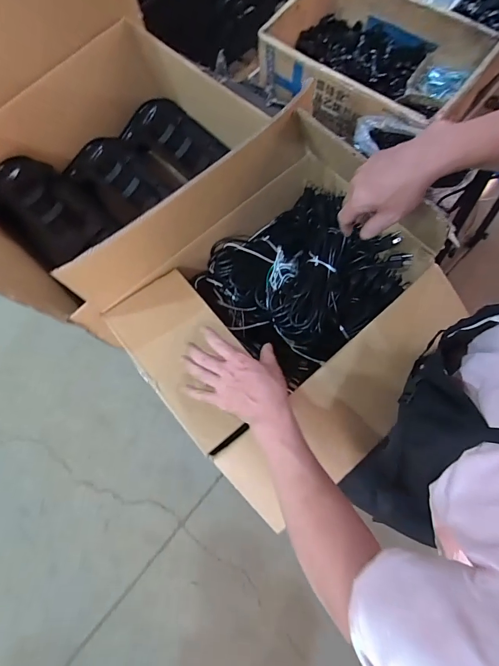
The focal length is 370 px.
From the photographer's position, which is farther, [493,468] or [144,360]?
[144,360]

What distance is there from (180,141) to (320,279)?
538 mm

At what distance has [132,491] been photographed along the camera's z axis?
1.453 m

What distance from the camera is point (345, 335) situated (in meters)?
0.782

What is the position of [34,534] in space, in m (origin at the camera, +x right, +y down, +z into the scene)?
(-0.863, 0.807, 1.498)

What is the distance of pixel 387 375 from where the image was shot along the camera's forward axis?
0.635 metres

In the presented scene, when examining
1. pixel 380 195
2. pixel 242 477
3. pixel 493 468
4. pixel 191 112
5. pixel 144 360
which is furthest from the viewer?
pixel 191 112

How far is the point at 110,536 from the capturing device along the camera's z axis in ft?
4.938

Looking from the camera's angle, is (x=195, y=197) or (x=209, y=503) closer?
(x=195, y=197)

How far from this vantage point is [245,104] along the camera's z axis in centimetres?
77.6

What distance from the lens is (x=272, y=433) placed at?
0.509 metres

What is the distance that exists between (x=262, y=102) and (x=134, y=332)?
0.634m

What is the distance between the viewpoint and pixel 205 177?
1.890 ft

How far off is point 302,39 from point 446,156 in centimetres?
93.6

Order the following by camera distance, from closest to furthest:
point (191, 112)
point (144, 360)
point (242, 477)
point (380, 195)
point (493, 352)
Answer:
point (493, 352) → point (380, 195) → point (242, 477) → point (144, 360) → point (191, 112)

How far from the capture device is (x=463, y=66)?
1.003 m

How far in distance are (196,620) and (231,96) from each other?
164.6 centimetres

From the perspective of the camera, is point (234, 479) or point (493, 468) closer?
point (493, 468)

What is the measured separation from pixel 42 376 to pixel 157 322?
5.253 feet

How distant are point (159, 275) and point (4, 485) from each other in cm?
138.6

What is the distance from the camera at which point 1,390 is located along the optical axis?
185.3 cm

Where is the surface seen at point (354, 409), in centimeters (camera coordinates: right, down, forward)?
(17.6, 12.8, 62.6)

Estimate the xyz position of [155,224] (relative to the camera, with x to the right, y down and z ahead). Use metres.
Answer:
(-0.145, -0.168, 0.579)
